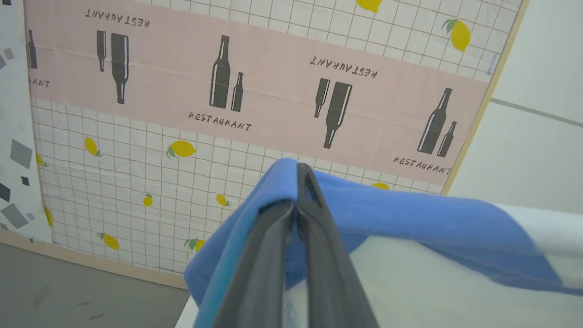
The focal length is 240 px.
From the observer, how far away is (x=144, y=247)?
0.838 metres

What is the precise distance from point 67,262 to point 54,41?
0.804 meters

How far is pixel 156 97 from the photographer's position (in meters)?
0.645

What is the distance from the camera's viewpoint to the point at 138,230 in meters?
0.809

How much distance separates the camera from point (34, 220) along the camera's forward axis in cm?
80.7

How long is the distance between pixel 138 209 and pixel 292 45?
70.2 cm

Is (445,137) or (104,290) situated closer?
(445,137)

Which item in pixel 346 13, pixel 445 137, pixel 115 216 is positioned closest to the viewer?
pixel 346 13

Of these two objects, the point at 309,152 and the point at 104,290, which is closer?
the point at 309,152

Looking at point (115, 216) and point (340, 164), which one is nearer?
point (340, 164)

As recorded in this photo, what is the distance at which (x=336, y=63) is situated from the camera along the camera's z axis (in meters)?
0.618

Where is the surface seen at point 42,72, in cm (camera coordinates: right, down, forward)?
(-70.4, -25.8, 62.0)

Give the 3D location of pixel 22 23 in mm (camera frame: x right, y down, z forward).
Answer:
(-729, -380, 572)

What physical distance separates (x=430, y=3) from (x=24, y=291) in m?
1.501

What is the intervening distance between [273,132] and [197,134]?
0.713 feet

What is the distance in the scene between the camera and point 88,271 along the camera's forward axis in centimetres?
87.6

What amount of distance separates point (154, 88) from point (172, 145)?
0.166m

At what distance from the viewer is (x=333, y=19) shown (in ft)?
1.907

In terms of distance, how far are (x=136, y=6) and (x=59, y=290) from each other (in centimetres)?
95.8

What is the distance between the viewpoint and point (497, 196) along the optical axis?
3.158 feet

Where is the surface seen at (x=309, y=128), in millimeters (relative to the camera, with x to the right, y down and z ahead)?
(50, -101, 676)

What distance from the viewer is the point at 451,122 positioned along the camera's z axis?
67.0 centimetres

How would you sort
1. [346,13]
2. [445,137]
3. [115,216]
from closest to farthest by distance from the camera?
[346,13] < [445,137] < [115,216]
